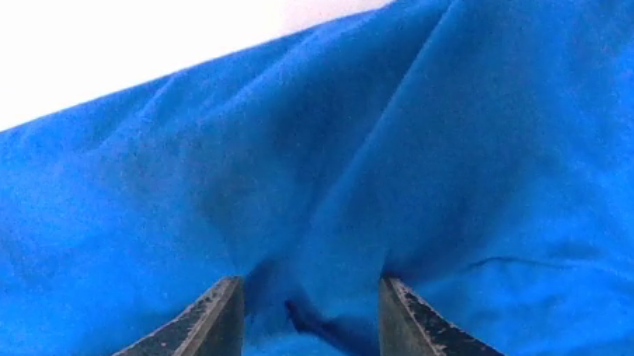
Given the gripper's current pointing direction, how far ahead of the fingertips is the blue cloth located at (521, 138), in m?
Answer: 0.03 m
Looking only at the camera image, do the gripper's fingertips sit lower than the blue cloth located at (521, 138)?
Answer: yes
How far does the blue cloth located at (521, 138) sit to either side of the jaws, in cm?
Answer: 6 cm right
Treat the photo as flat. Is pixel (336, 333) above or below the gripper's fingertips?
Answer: below
